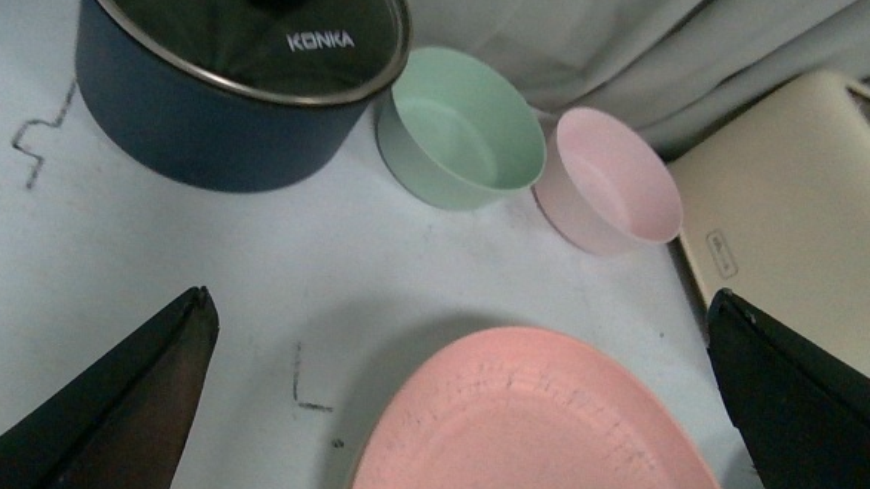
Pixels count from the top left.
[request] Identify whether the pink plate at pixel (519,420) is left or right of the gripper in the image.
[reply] right
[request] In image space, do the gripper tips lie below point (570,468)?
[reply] no
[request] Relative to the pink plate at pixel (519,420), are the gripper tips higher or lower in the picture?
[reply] higher
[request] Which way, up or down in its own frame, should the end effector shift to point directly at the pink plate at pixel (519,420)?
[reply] down
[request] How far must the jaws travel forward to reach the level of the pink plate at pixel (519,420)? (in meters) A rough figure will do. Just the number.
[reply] 0.13
